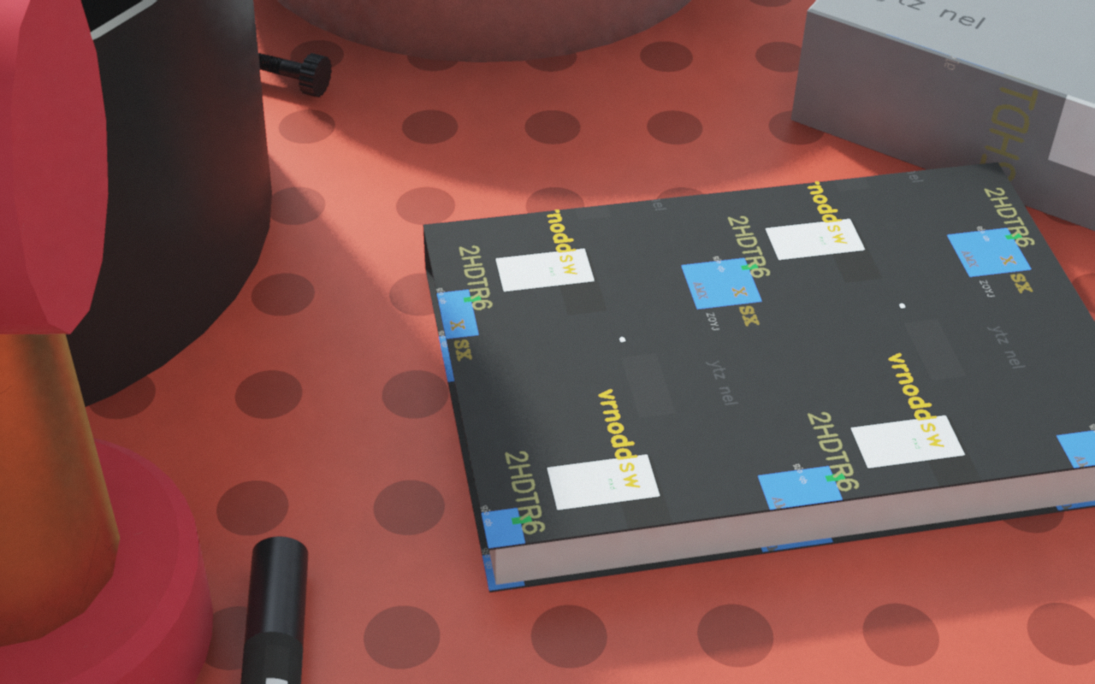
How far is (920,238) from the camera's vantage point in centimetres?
49.2

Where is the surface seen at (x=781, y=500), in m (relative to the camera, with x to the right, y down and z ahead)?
(0.060, 0.041, 0.418)

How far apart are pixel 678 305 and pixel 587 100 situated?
0.415 ft

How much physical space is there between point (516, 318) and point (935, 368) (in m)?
0.118

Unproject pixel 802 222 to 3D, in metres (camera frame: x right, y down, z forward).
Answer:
(0.077, -0.036, 0.496)

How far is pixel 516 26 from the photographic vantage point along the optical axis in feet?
1.838

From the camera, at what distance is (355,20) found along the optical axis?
572 millimetres

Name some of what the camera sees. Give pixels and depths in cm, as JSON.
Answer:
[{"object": "bolt", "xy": [304, 72], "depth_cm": 55.8}]

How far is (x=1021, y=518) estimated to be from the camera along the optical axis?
1.440ft

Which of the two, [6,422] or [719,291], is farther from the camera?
[719,291]

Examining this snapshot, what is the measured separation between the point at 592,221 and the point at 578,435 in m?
0.088

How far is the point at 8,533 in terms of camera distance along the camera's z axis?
13.36 inches

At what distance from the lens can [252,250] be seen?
500 mm

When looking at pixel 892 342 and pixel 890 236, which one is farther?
pixel 890 236

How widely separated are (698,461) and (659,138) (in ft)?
0.533

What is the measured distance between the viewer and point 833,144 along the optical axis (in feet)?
1.816

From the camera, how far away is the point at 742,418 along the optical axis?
0.438 meters

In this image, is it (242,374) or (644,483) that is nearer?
(644,483)
